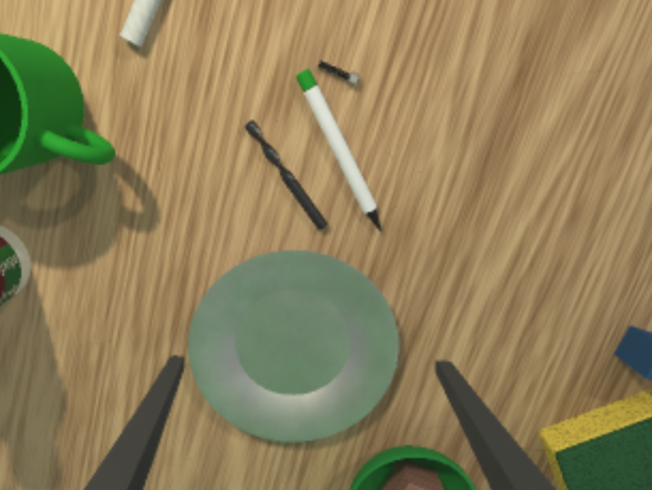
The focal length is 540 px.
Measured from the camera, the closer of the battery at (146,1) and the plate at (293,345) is the battery.
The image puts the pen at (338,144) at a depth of 35.7 cm.
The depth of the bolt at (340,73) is 35.0 cm.
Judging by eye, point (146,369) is 39.9 cm from the camera.
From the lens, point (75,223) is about 36.6 cm away.
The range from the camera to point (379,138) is 36.9 cm.
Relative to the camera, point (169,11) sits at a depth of 33.6 cm.
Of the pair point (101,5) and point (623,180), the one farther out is point (623,180).
